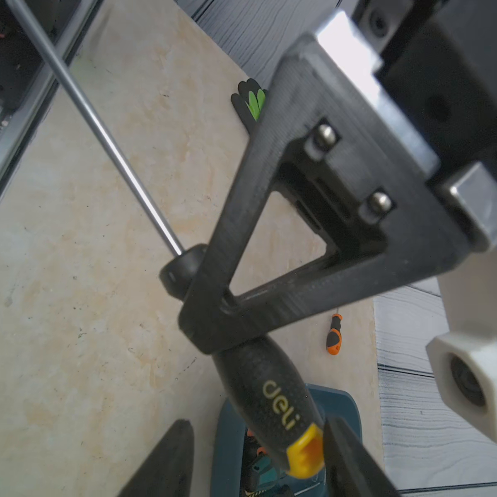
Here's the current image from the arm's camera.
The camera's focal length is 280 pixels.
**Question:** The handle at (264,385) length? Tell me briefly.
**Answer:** 4.6 cm end to end.

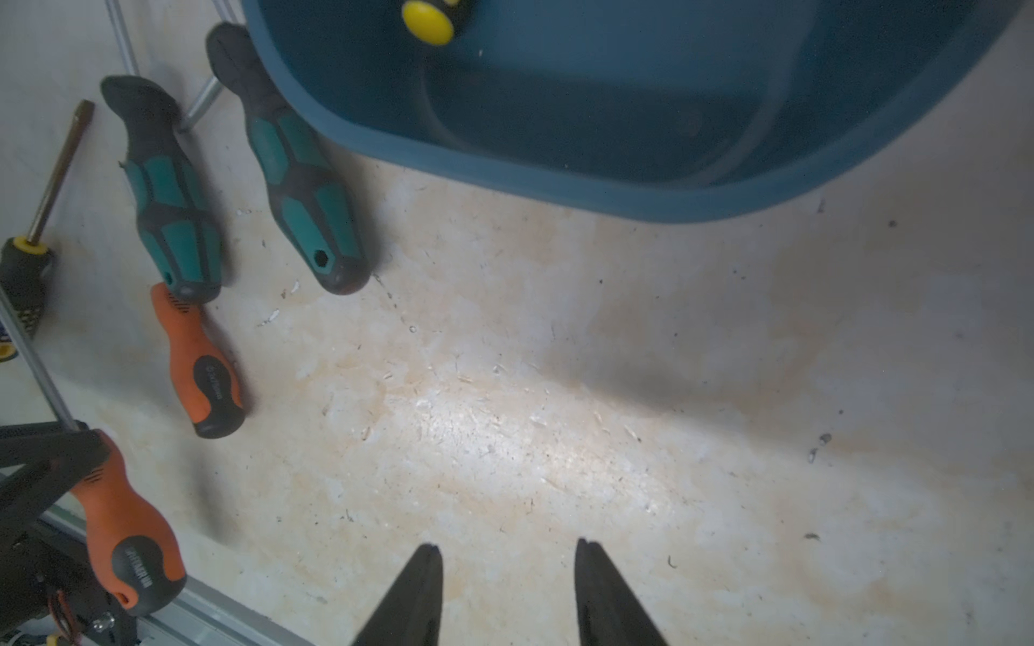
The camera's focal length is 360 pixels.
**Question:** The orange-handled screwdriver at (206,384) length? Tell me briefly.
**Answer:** 8.5 cm end to end.

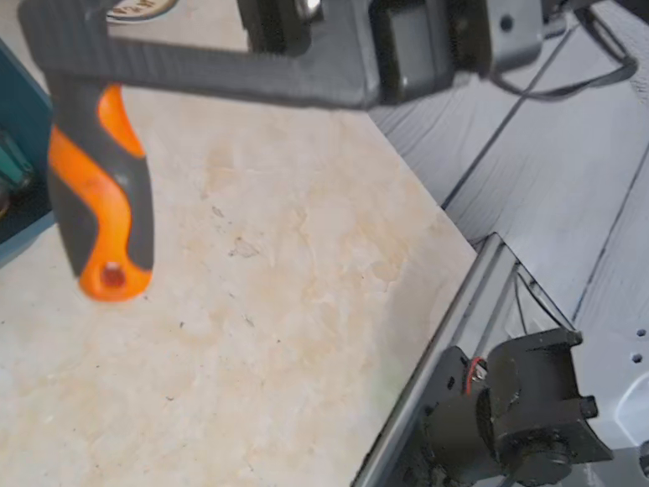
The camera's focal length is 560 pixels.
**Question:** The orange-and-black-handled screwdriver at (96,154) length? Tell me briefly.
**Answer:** 5.6 cm end to end.

